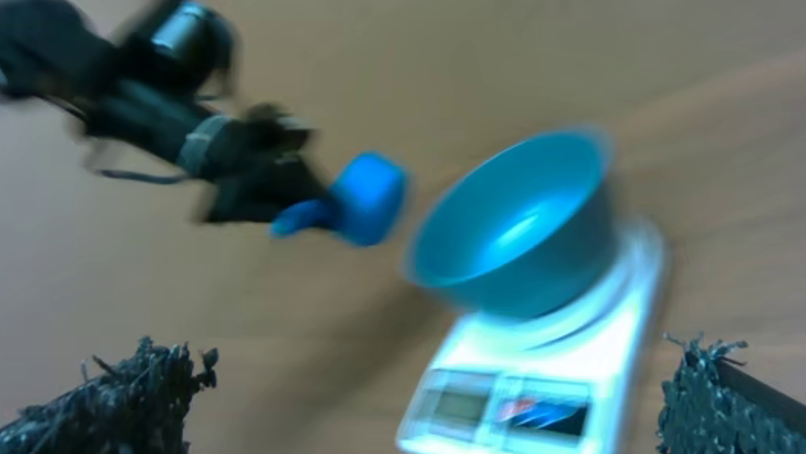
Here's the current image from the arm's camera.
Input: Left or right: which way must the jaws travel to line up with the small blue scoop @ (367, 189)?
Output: Left
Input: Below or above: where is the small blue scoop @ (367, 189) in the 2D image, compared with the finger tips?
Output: Above
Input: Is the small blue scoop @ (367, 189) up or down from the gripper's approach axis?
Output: Down
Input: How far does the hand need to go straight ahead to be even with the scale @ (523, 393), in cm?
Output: Roughly 16.6 centimeters
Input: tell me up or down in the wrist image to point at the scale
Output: Down
